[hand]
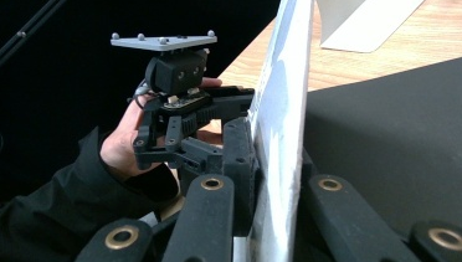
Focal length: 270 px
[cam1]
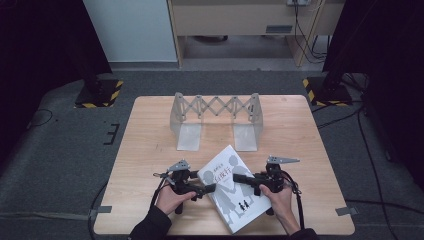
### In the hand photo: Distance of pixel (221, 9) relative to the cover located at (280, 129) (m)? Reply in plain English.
Going straight from the cover located at (280, 129) to pixel (221, 9) covers 1.101 m.

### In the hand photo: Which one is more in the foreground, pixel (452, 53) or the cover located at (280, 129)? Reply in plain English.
In the depth comparison of pixel (452, 53) and the cover located at (280, 129), the closer one is the cover located at (280, 129).

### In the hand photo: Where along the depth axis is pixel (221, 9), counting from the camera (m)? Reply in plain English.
Pixel (221, 9) lies at roughly 1.069 m from the camera.

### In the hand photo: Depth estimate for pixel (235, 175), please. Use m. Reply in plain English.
The distance between the lens and pixel (235, 175) is 0.083 m.

